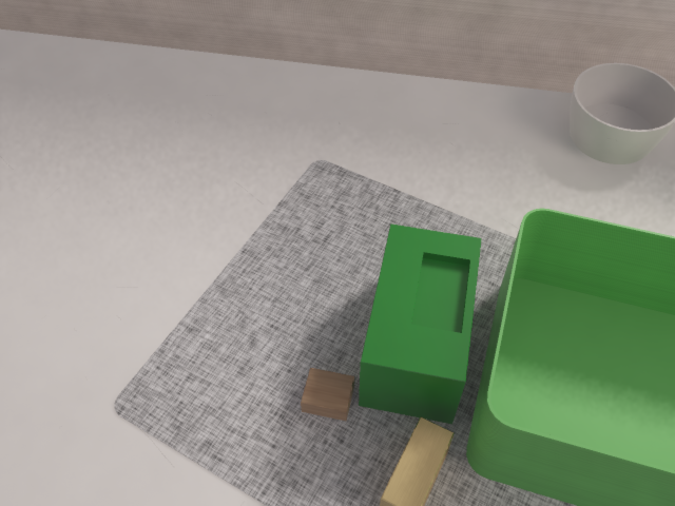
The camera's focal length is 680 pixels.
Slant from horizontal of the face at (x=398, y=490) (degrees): 0
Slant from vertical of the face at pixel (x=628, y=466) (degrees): 1
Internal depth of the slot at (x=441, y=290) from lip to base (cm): 0.8
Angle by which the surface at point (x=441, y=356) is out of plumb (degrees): 90
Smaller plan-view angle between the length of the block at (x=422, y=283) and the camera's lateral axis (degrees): 78
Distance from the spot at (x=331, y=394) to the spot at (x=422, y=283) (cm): 11.6
